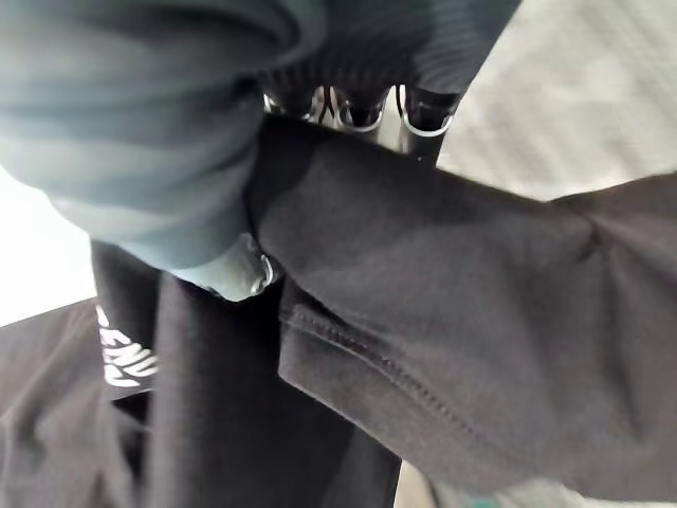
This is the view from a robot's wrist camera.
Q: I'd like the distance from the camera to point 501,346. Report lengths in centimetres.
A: Roughly 7.0 centimetres
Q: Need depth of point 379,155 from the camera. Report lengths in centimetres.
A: Roughly 7.3 centimetres
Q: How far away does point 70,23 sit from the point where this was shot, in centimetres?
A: Roughly 3.1 centimetres
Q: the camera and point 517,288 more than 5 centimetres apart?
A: Yes
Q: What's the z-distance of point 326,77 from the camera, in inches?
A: Roughly 2.5 inches
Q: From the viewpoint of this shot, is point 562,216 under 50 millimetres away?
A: No
